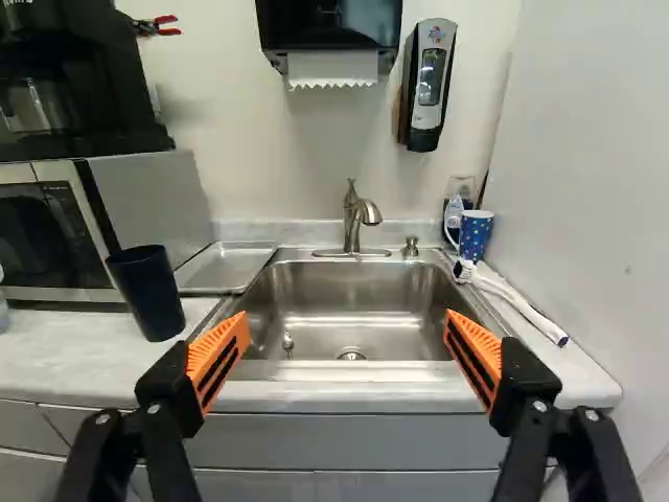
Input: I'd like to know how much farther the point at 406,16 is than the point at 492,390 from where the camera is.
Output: about 0.521 m
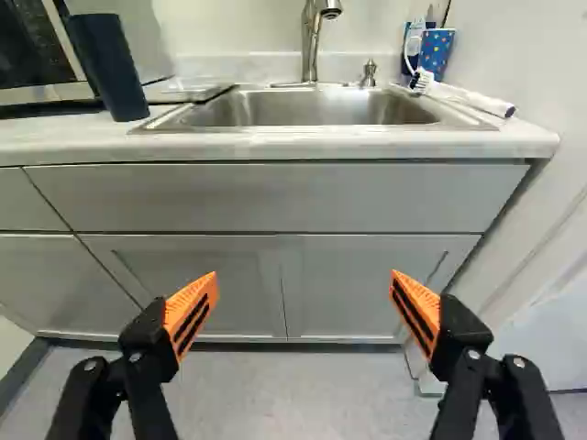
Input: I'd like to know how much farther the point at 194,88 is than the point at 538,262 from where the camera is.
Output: about 0.359 m
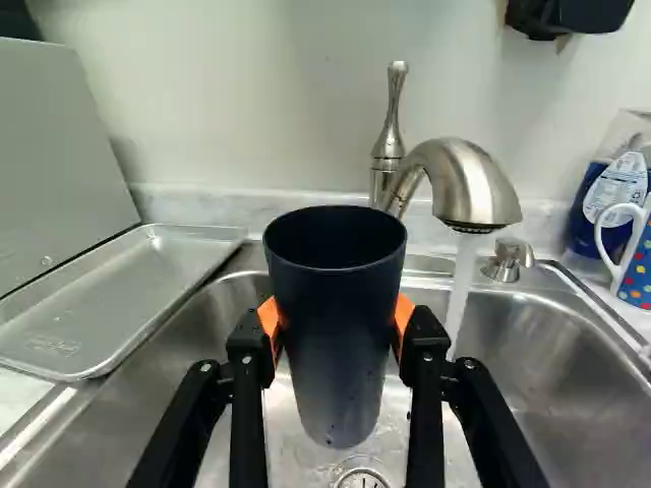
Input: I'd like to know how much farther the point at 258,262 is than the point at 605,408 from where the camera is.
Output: about 0.169 m
